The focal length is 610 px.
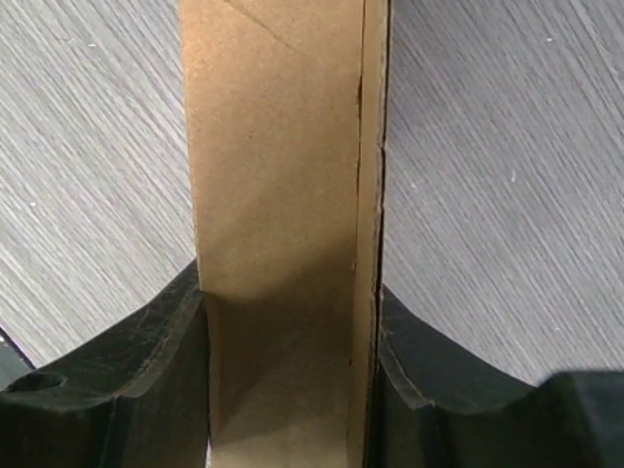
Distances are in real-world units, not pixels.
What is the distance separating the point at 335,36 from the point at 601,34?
162 millimetres

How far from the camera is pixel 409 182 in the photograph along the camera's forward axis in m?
0.240

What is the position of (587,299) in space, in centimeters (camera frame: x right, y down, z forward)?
(11.3, 2.7, 25.3)

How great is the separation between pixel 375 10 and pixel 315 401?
7.4cm

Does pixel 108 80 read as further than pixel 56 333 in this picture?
No

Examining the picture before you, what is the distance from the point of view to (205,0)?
0.091 meters

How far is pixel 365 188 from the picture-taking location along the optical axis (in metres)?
0.100

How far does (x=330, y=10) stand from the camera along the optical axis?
0.296 ft

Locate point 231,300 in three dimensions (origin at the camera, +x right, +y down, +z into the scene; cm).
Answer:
(-1.5, 1.2, 11.3)

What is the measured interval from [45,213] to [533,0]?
0.214m

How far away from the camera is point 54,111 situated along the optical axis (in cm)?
24.1

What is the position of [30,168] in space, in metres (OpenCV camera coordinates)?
(-0.120, -0.028, 0.251)

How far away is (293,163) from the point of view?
0.333ft

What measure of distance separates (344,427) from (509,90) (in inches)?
5.96

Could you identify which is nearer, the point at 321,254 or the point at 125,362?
the point at 125,362

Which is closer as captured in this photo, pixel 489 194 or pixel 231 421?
pixel 231 421

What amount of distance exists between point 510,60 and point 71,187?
18.4cm

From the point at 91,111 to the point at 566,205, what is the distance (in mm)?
193

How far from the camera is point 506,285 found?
0.831 feet

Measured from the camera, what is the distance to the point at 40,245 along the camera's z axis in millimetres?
265

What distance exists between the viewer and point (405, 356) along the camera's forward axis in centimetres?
8.8

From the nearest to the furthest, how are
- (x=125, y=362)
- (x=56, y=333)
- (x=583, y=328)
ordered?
(x=125, y=362) → (x=583, y=328) → (x=56, y=333)

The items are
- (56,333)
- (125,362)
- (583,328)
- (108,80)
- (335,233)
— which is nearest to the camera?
(125,362)
